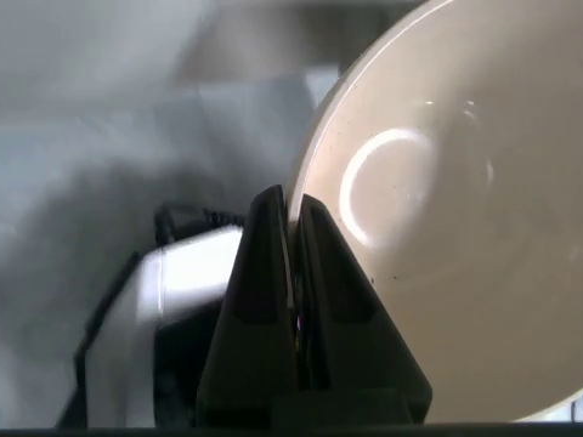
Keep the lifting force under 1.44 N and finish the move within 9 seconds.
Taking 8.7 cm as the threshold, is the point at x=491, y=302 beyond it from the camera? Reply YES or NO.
YES.
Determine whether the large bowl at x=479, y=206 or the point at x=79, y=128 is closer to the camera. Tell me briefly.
The large bowl at x=479, y=206, I think.
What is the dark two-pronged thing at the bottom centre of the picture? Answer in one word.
Gripper
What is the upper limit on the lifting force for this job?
1.44 N
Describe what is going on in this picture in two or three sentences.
Two dark gripper fingers are closed on the rim of a round, cream-coloured dish that fills much of the right side. The background on the left is blurry and grey, with a black and white object that is hard to identify.
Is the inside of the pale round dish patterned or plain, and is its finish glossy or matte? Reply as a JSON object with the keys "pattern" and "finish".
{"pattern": "plain", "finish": "glossy"}
